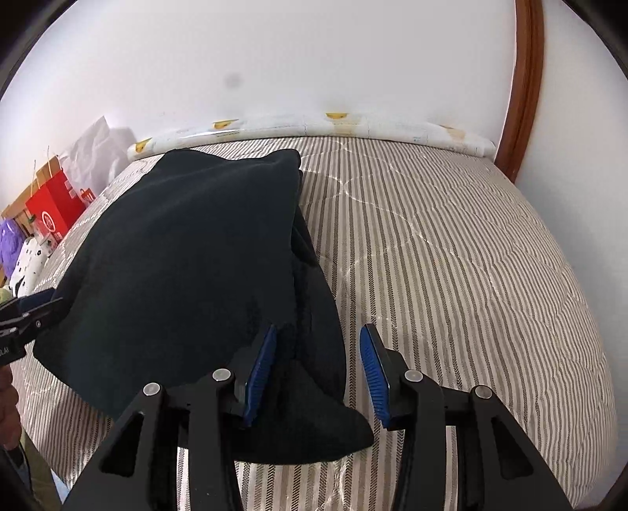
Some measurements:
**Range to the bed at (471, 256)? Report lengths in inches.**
Somewhere near 8.5 in.

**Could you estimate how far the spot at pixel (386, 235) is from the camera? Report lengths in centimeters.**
Somewhere near 23.5 cm.

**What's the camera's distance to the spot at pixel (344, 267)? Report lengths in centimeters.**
About 21.0 cm.

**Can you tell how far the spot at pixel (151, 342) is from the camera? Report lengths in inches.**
It's 3.8 in away.

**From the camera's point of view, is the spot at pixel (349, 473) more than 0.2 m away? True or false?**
false

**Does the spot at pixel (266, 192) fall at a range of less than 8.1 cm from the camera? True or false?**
false

